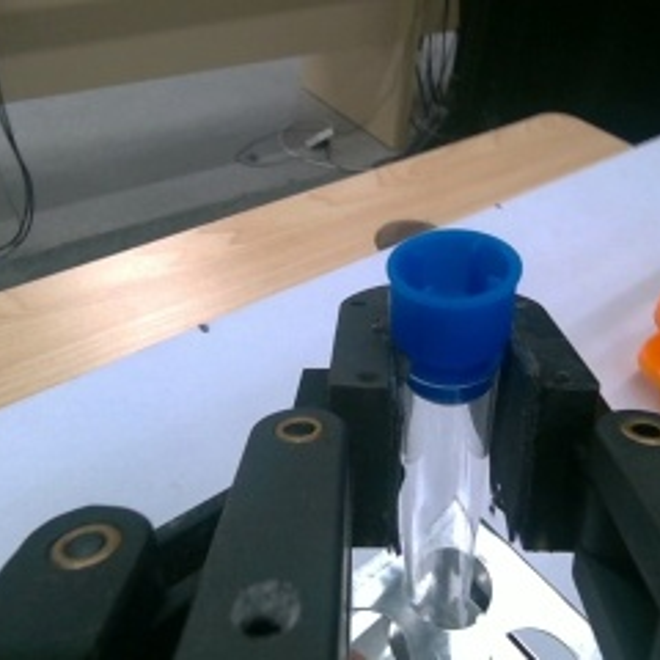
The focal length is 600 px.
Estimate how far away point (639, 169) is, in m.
0.421
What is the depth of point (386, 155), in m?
1.808
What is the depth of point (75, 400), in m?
0.241
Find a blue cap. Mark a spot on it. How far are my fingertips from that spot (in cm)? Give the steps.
Where the fingertips would meet: pixel (426, 340), depth ≈ 11.2 cm
Blue cap: pixel (452, 268), depth ≈ 9.4 cm
Ahead = object depth − fingertip depth = 9.4 − 11.2 = -1.8 cm
Right of the fingertips ≈ 0.3 cm
Down from the fingertips ≈ -1.2 cm
Total distance = √(ahead² + right² + down²) = √((-1.8)² + 0.3² + (-1.2)²) = 2.2 cm
